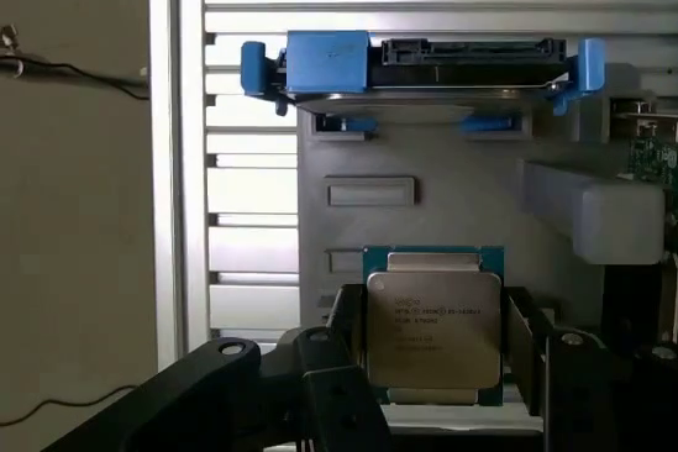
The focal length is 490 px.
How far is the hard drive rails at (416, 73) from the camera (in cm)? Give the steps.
Actual span ≈ 10.9 cm
Edge pixels: (241, 72), (604, 76)
Span in pixels = √((604 - 241)² + (76 - 72)²) = 363 px
Distance from the camera = focal length · actual span / span in pixels = 490 · 10.9 / 363 = 14.7 cm
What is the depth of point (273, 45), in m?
0.308
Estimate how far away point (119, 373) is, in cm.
119.4
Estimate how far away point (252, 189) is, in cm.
31.3
